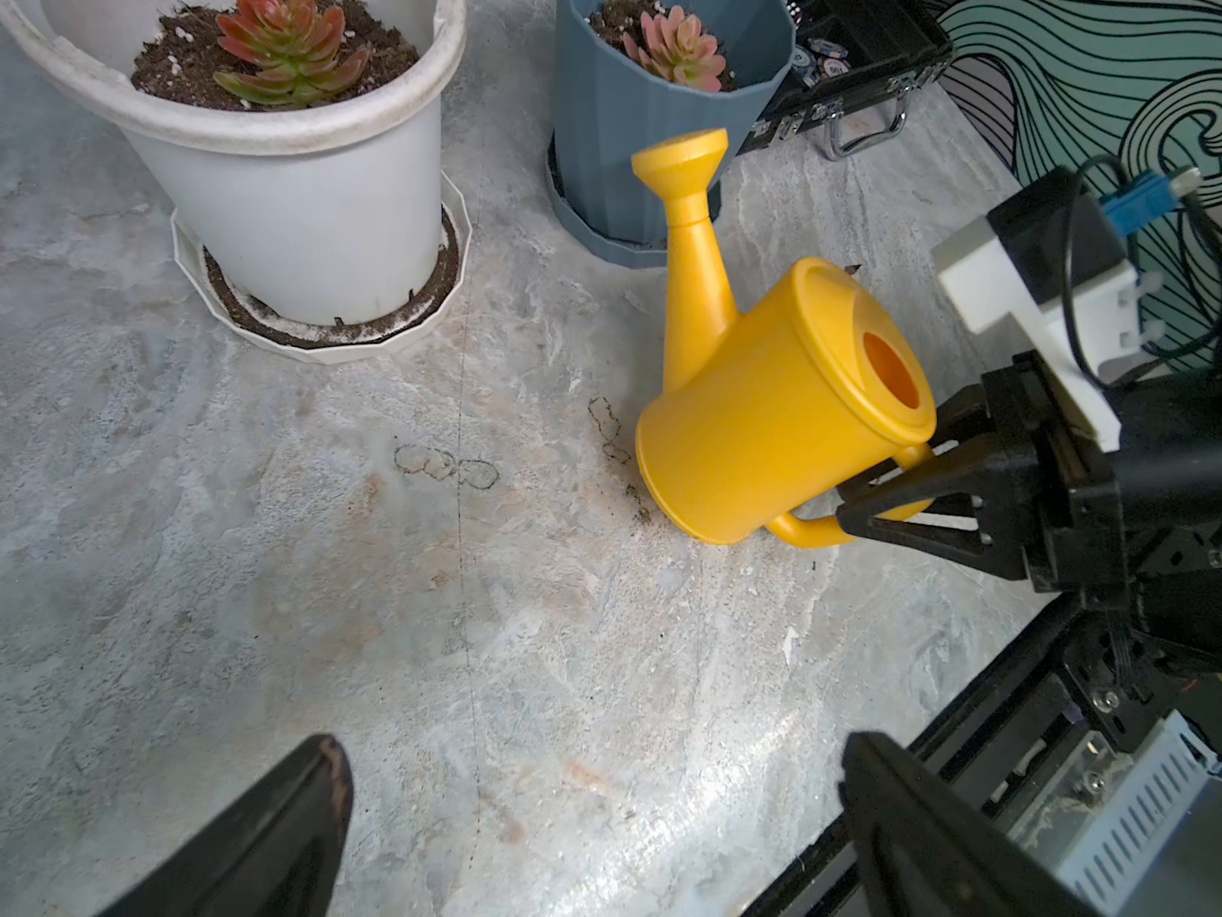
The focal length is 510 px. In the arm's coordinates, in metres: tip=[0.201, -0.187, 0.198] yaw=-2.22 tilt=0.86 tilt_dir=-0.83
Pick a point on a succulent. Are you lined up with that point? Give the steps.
Succulent: at (282, 36)
Going straight down, the gripper lands at: (520, 708)
Error right in the image ≈ -0.129 m
Error up in the image ≈ 0.262 m
Image right, in the arm's axes = (cos(yaw), sin(yaw)) = (cos(-2.22), sin(-2.22)) = (-0.605, -0.797)
Image up, in the arm's axes = (-sin(yaw), cos(yaw)) = (0.797, -0.605)
Move = error right × image right + error up × image up = -0.129 × (-0.605, -0.797) + 0.262 × (0.797, -0.605) = (0.287, -0.056) m
Goal = tip + move = (0.201, -0.187) + (0.287, -0.056) = (0.488, -0.243) m
Length of the move = √(0.287² + (-0.056)²) = 0.292 m
Lined up (within 0.02 m)? 0.292 ≥ 0.02, so no
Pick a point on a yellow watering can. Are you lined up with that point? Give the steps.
Yellow watering can: at (796, 393)
Going straight down, the gripper lands at: (520, 708)
Error right in the image ≈ 0.096 m
Error up in the image ≈ 0.115 m
Image right, in the arm's axes = (cos(yaw), sin(yaw)) = (cos(-2.22), sin(-2.22)) = (-0.605, -0.797)
Image up, in the arm's axes = (-sin(yaw), cos(yaw)) = (0.797, -0.605)
Move = error right × image right + error up × image up = 0.096 × (-0.605, -0.797) + 0.115 × (0.797, -0.605) = (0.034, -0.146) m
Goal = tip + move = (0.201, -0.187) + (0.034, -0.146) = (0.235, -0.333) m
Length of the move = √(0.034² + (-0.146)²) = 0.150 m
Lined up (within 0.02 m)? 0.150 ≥ 0.02, so no
